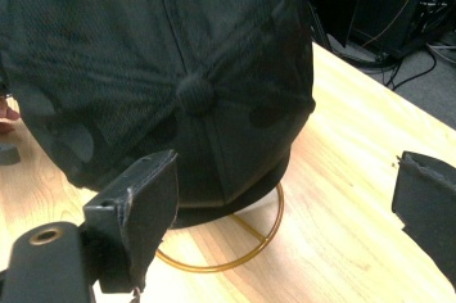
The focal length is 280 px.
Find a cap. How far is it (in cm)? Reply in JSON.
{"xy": [139, 77], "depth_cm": 12.3}
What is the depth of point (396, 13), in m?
1.33
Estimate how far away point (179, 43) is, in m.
0.12
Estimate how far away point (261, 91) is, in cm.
13.7
